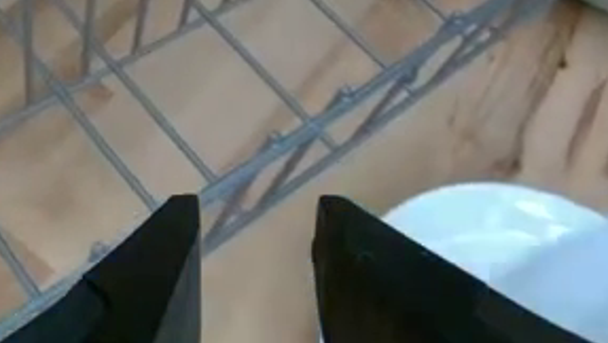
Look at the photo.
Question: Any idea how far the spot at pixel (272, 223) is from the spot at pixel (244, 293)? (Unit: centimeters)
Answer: 4.3 centimeters

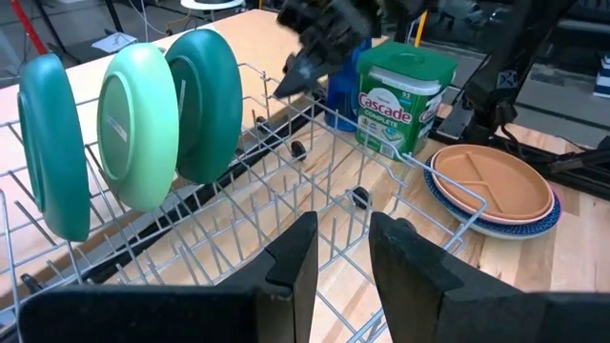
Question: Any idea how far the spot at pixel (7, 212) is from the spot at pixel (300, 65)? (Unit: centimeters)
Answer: 48.9 centimeters

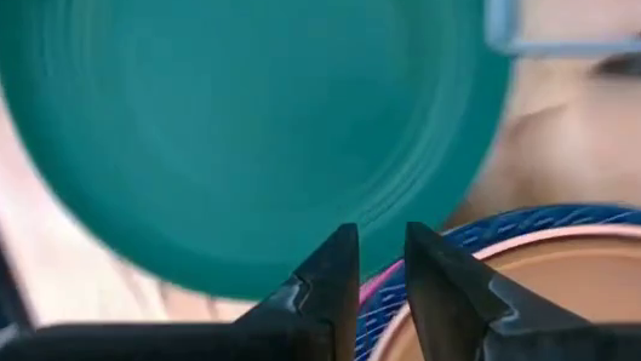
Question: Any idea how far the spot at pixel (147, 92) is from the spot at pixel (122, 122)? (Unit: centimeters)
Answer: 2.4 centimeters

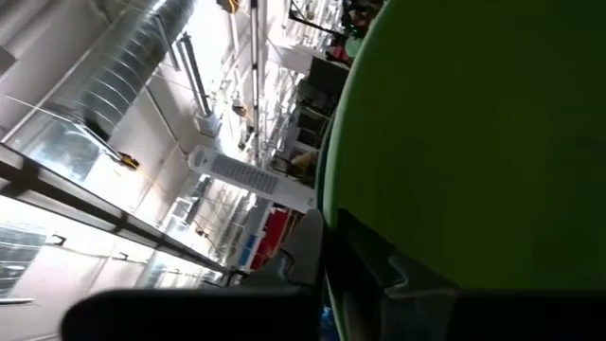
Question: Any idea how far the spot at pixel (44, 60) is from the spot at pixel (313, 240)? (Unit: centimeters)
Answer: 296.7 centimeters

